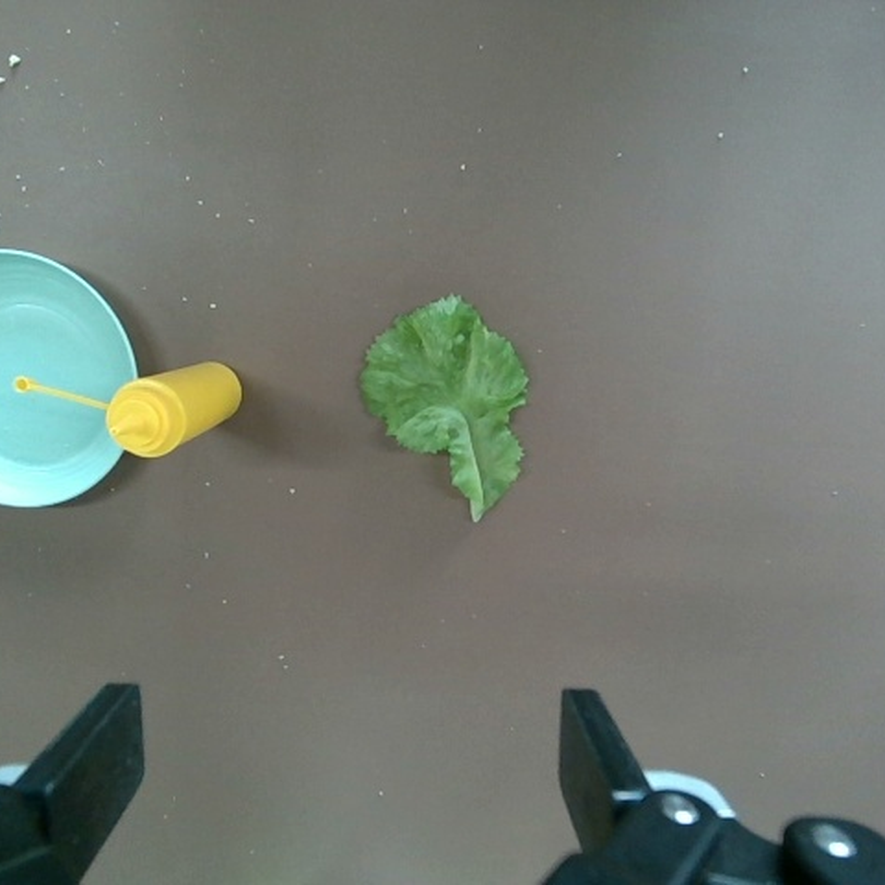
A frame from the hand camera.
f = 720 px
Is the lettuce leaf or the yellow squeeze bottle nearer my end effector?
The yellow squeeze bottle
